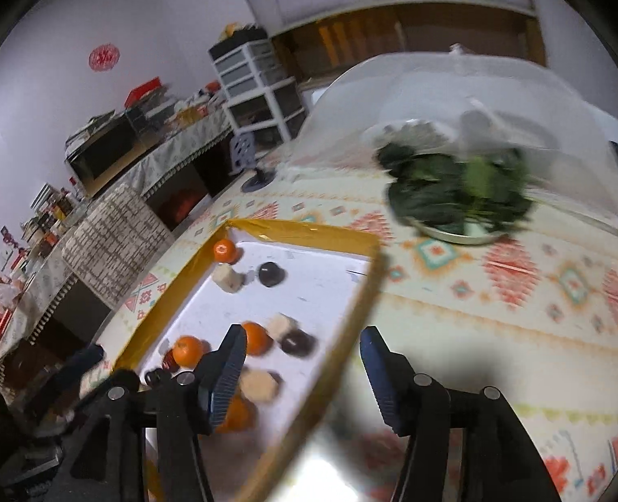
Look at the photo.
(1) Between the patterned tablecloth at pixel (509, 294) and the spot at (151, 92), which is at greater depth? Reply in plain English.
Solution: The spot at (151, 92) is the farther one.
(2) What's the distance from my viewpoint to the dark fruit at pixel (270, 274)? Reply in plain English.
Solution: 27.4 cm or so.
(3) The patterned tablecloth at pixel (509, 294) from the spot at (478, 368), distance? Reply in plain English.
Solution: Roughly 8.5 cm in a straight line.
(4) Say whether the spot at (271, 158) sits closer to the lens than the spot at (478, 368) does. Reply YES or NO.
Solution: NO.
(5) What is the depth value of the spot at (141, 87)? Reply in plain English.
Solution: Looks like 107.6 cm.
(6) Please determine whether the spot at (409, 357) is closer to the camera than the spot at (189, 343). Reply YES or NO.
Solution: YES.
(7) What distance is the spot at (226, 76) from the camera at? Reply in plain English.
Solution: Depth: 117.7 cm.
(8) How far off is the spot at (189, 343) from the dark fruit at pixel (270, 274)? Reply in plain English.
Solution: Approximately 11.8 cm.
